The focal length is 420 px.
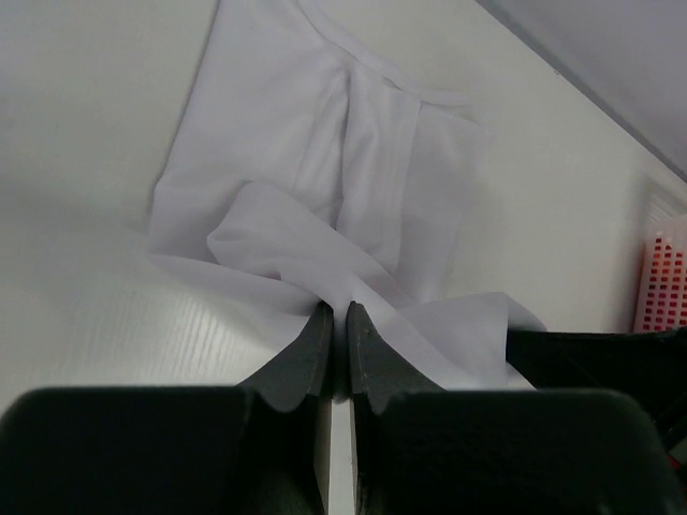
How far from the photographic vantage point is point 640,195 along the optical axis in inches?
21.71

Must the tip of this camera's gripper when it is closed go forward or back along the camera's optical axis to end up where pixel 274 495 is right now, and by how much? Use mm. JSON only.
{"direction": "back", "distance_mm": 98}

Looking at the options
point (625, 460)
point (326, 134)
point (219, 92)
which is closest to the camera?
point (625, 460)

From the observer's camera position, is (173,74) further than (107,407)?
Yes

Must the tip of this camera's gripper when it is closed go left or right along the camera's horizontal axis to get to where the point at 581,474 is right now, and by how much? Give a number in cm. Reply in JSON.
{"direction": "right", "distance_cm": 1.9}

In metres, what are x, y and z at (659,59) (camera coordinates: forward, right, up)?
(0.435, 0.347, 0.222)

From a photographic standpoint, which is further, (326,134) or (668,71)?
(668,71)

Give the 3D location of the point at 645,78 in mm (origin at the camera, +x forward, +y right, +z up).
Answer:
(470, 358, 217)

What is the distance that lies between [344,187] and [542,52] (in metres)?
0.321

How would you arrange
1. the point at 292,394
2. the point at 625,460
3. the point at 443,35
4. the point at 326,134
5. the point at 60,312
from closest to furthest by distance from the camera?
the point at 625,460
the point at 292,394
the point at 60,312
the point at 326,134
the point at 443,35

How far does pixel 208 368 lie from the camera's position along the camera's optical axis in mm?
263

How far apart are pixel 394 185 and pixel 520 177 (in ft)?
0.556

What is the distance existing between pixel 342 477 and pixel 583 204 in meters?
0.403

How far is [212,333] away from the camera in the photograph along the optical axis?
0.263m

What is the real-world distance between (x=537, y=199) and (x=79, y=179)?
1.332 ft

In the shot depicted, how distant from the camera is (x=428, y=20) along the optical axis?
350 millimetres

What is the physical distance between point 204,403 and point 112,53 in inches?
10.49

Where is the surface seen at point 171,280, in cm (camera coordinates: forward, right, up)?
(25.2, -9.8, -0.8)

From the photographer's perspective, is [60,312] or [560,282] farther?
[560,282]

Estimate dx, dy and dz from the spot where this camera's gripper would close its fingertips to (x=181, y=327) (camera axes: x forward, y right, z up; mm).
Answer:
(106, -91, -19)

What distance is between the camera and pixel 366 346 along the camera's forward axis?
0.102 meters

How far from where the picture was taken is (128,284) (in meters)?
0.241

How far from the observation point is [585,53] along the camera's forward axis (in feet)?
1.478

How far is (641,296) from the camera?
537mm

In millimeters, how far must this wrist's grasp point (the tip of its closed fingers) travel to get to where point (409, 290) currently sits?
195

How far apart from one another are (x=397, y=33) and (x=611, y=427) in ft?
1.194

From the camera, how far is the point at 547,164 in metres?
0.442
